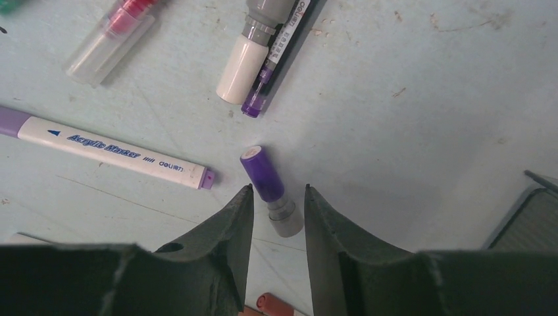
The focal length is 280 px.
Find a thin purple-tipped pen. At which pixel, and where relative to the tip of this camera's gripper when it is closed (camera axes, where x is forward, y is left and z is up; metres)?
(279, 56), offset (-0.023, -0.001, 0.062)

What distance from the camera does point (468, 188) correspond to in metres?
0.185

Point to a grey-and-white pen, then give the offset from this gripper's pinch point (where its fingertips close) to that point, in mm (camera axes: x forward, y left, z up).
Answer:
[253, 49], offset (-29, 10, 63)

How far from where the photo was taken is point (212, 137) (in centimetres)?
15.3

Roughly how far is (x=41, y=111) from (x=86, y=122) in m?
0.020

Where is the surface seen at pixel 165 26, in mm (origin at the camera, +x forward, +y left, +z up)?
(126, 52, 59)

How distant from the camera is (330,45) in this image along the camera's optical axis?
0.447ft

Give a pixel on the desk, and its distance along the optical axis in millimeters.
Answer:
[408,99], 152 millimeters

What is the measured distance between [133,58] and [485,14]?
0.169 m

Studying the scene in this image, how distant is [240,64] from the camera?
0.123 meters

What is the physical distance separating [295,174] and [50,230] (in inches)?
6.00

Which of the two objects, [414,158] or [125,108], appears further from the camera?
[414,158]

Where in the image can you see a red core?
[135, 6]

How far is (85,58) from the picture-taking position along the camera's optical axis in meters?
0.121

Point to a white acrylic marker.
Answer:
(112, 153)

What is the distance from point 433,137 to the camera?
16.5 centimetres

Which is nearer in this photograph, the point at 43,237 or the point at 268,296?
the point at 43,237

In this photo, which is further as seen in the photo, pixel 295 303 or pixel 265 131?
pixel 295 303

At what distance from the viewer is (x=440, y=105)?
156 mm

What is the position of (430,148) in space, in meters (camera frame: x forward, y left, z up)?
(0.168, -0.088, 0.006)

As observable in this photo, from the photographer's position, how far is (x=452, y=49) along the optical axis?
0.466 ft

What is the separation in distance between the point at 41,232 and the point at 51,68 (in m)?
0.103
